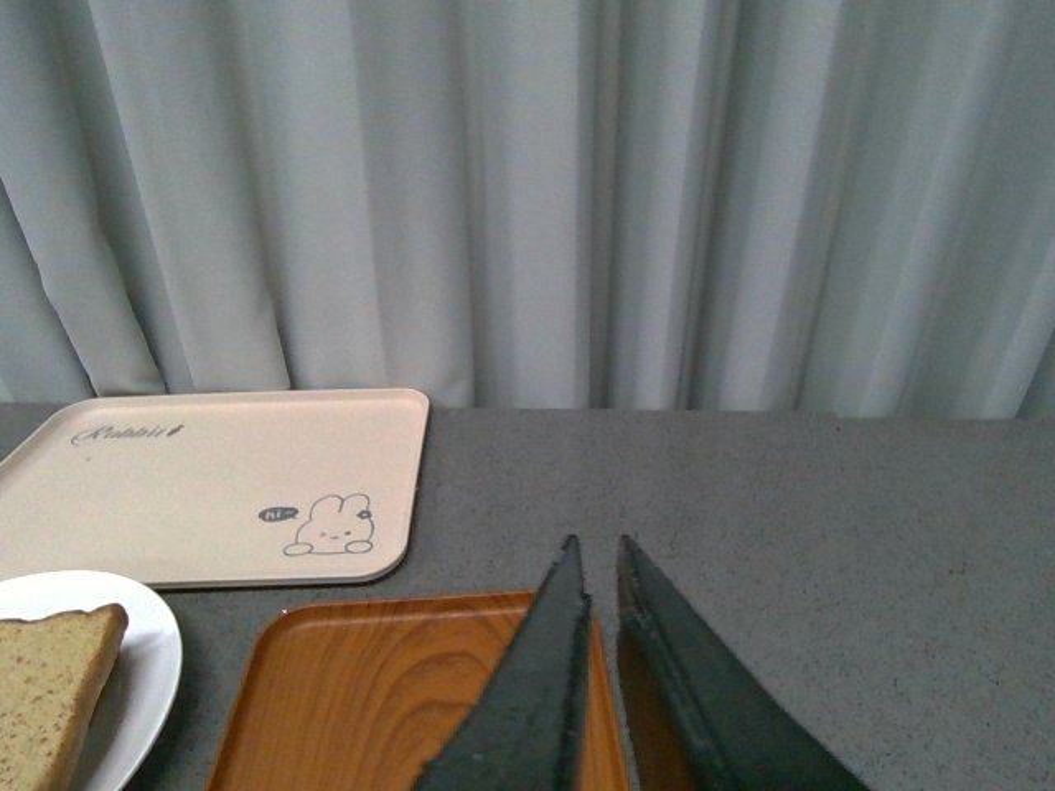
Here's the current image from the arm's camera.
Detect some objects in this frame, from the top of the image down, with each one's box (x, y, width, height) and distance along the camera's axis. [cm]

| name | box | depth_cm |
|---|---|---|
| gray curtain | [0, 0, 1055, 417] | 62.4 |
| beige rabbit cutting board | [0, 389, 429, 198] | 57.5 |
| white plate | [0, 570, 183, 221] | 37.4 |
| brown wooden tray | [208, 592, 422, 199] | 39.8 |
| bread slice | [0, 605, 129, 186] | 34.7 |

